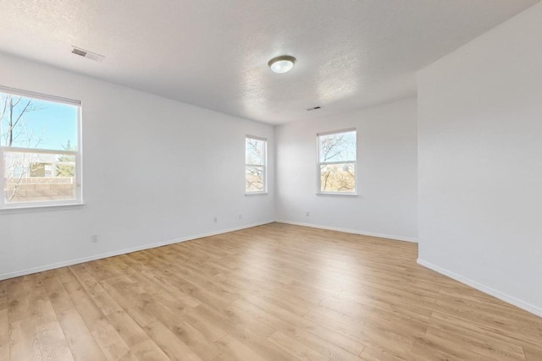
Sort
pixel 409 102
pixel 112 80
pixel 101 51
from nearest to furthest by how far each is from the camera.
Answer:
1. pixel 101 51
2. pixel 112 80
3. pixel 409 102

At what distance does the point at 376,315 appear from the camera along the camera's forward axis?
6.42ft

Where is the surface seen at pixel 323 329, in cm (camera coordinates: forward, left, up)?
(178, -41, -117)

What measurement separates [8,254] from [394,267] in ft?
16.0

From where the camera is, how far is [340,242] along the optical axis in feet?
14.2

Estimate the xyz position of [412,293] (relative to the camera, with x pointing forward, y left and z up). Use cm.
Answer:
(235, -146, -117)

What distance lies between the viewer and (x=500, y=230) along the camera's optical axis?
2.28 m

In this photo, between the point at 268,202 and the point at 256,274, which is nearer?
the point at 256,274

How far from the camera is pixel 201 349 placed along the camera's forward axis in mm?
1584

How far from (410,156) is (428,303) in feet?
9.63

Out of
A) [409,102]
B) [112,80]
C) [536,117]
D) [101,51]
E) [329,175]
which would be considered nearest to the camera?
[536,117]

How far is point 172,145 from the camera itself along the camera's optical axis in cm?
433

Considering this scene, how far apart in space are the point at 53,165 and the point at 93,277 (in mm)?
1672

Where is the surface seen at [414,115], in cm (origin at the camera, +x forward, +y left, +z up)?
(425, -268, 122)

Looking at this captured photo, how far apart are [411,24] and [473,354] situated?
9.12 ft

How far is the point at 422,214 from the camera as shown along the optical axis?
319 cm

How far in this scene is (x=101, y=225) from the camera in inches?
137

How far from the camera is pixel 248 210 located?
228 inches

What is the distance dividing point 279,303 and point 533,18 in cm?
346

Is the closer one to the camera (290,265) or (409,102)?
(290,265)

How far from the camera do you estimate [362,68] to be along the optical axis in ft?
10.1

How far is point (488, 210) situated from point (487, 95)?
121 cm

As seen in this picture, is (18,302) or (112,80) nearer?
(18,302)
